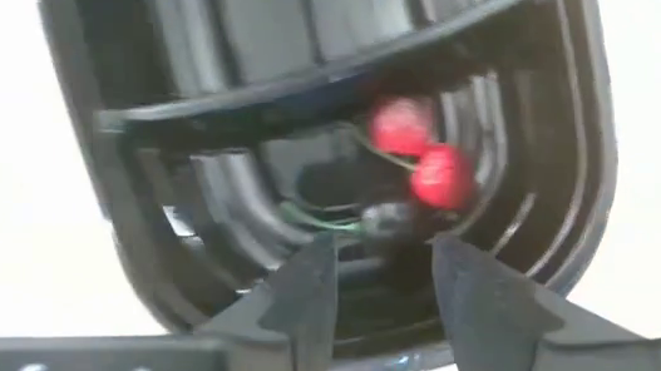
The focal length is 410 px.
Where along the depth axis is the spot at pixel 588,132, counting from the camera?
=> Somewhere near 10.0 cm.
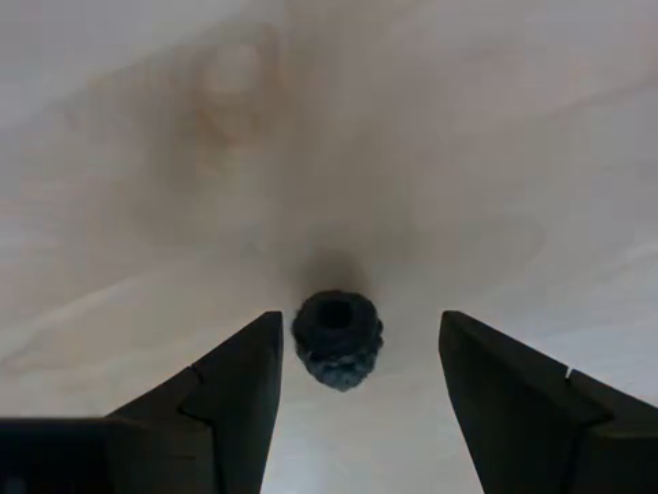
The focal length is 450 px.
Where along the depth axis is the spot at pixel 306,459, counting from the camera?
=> Somewhere near 16.0 cm.
